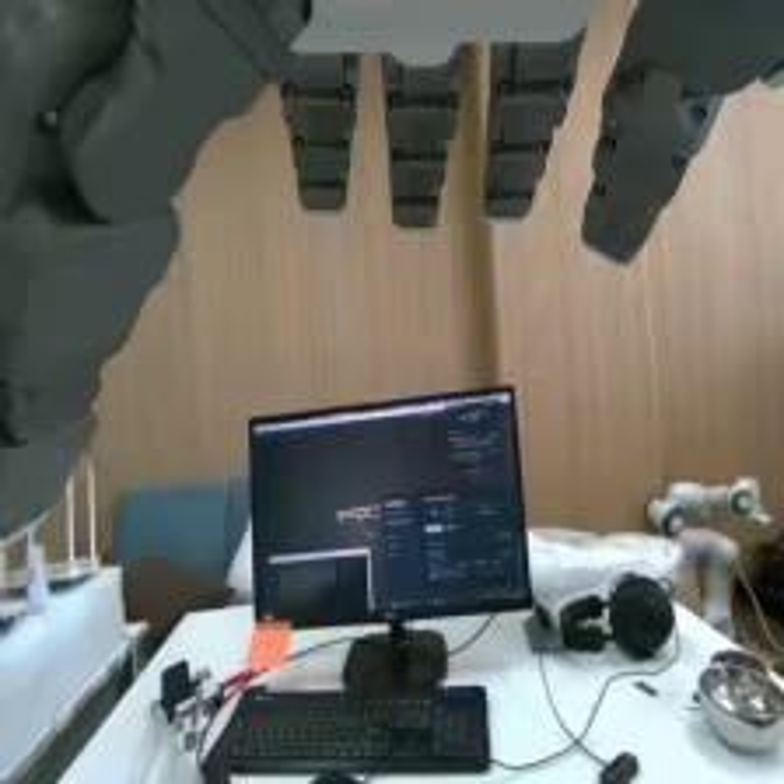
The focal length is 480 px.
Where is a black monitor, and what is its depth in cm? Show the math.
Position in the image: (397, 512)
Endpoints: (258, 545), (523, 523)
Apparent span = √((523 − 258)² + (545 − 523)²) = 266 px
True span ≈ 52.6 cm
Depth = focal length × true span / apparent span = 480 × 52.6 / 266 = 94.9 cm
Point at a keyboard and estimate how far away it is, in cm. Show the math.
Position in the image: (442, 729)
Endpoints: (228, 734), (487, 730)
Apparent span = √((487 − 228)² + (734 − 730)²) = 259 px
True span ≈ 42.8 cm
Depth = focal length × true span / apparent span = 480 × 42.8 / 259 = 79.3 cm
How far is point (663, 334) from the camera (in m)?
2.68
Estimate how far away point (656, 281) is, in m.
2.68
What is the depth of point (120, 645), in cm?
115.4
